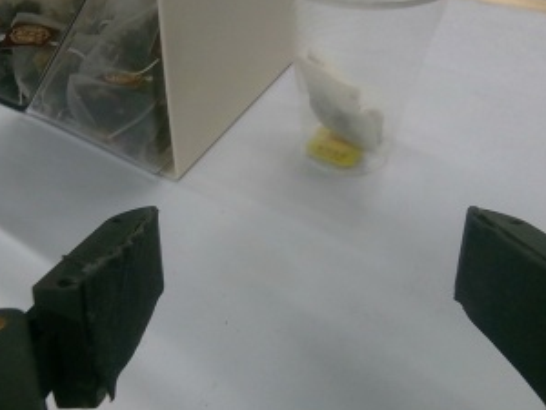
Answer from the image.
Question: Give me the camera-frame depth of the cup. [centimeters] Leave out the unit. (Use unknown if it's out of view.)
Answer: 14.9

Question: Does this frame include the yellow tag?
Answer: Yes.

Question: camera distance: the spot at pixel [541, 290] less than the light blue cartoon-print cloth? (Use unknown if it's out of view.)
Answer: unknown

